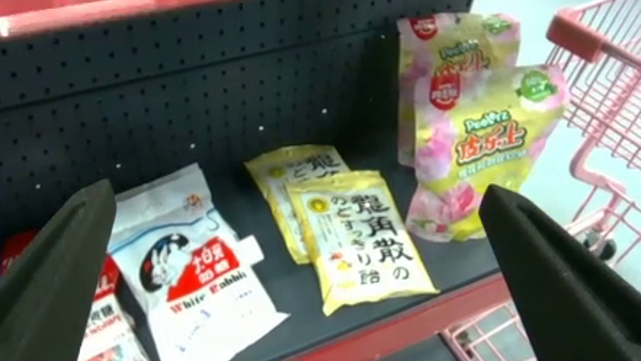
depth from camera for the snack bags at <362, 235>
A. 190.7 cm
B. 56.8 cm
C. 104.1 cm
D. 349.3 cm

B

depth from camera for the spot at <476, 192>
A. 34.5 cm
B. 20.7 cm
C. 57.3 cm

C

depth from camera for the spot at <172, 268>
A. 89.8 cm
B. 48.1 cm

B

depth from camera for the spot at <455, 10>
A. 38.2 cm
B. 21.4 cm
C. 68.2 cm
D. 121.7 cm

C

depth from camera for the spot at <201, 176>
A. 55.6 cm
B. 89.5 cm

A

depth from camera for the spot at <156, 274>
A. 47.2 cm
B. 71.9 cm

A

